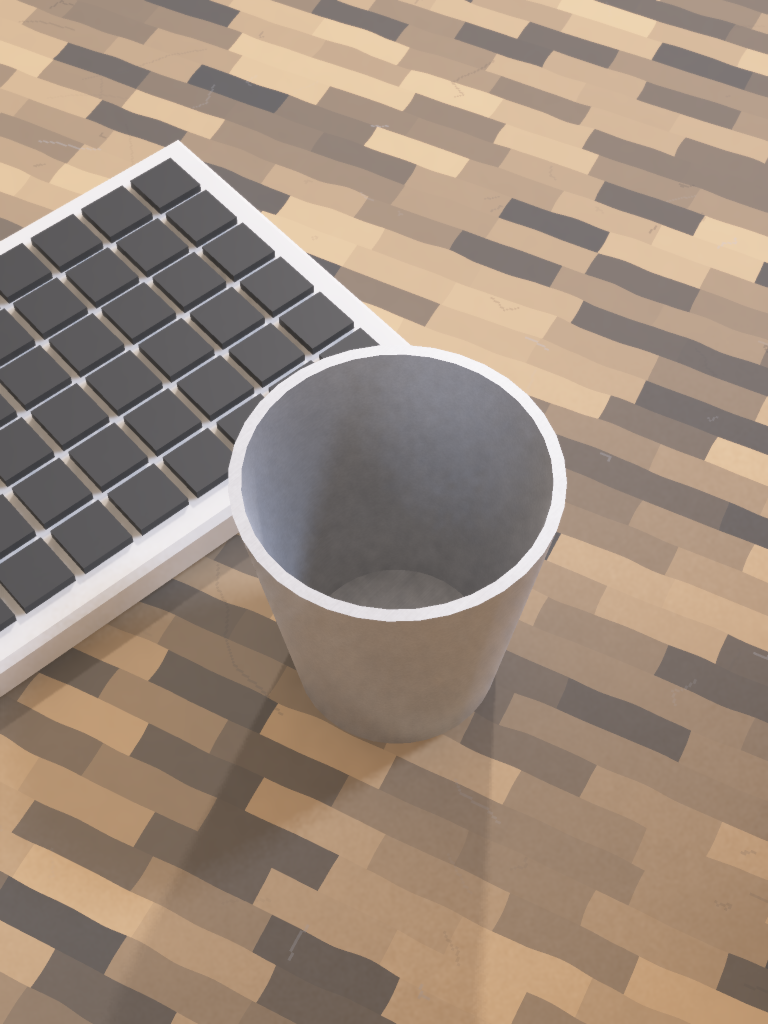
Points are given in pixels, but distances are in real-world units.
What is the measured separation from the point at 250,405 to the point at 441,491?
0.240 ft

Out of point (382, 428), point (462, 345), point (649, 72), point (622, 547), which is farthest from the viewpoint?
point (649, 72)

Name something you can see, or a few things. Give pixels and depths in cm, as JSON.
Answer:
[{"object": "cup", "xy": [397, 529], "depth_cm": 44.0}]

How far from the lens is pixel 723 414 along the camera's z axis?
487 mm

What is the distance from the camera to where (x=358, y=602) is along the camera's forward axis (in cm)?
44.6

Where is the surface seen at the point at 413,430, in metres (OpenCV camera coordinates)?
(0.007, -0.021, 0.412)

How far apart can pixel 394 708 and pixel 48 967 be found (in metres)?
0.10

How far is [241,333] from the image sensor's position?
1.591ft

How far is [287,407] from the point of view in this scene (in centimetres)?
39.0

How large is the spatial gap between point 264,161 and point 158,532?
161 millimetres

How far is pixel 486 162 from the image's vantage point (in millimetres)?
547

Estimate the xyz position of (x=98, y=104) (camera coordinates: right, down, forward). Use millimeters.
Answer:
(-99, -141, 564)

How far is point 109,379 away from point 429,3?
0.21m

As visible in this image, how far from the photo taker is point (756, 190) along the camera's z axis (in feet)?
1.77

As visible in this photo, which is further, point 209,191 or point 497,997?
point 209,191

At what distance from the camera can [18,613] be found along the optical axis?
1.422 ft

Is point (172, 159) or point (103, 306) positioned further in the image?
point (172, 159)

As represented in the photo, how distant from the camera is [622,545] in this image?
1.513 ft
